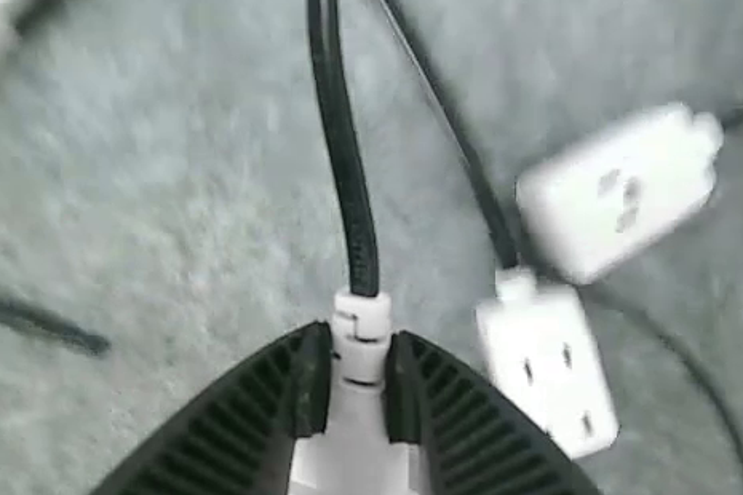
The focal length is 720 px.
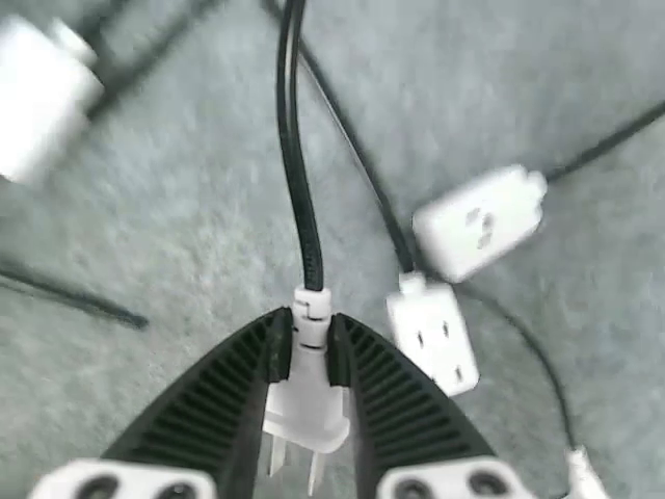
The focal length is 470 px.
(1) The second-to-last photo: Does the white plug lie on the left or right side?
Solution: Right
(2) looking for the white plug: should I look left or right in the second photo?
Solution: Right
